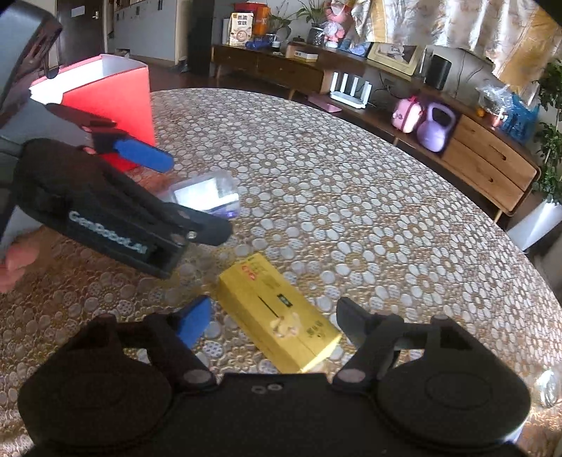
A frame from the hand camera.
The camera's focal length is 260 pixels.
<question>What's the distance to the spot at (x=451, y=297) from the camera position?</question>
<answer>approximately 192 millimetres</answer>
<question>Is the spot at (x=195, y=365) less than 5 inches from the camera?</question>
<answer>yes</answer>
